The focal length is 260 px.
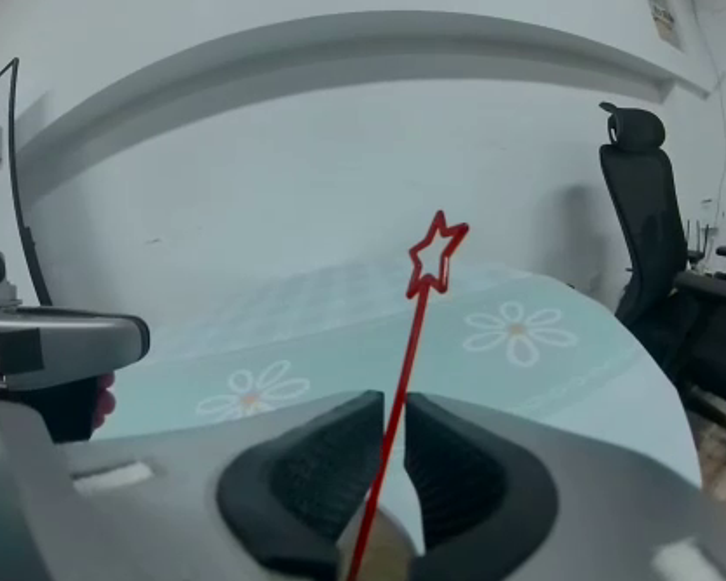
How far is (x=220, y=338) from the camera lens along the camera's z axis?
0.535 metres

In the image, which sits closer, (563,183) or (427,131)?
(427,131)

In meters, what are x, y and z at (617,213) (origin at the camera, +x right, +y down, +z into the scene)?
(0.753, -0.217, 0.550)

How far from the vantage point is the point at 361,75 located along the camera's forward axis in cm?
68.6

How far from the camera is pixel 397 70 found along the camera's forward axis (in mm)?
687

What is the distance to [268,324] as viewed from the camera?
0.551 m

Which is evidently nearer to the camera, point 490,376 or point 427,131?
point 490,376

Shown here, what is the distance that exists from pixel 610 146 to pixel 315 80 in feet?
3.115

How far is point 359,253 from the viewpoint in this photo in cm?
88.3

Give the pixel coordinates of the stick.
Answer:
[437, 254]

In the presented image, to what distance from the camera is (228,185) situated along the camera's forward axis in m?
0.766

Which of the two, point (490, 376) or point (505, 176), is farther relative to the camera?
point (505, 176)

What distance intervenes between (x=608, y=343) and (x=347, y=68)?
0.965 m

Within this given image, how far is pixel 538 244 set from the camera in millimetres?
946

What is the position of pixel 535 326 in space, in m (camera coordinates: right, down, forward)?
(0.245, 0.056, 0.329)

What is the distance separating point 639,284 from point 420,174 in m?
0.830

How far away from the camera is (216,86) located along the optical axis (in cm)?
65.1

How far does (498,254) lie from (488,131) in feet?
1.565
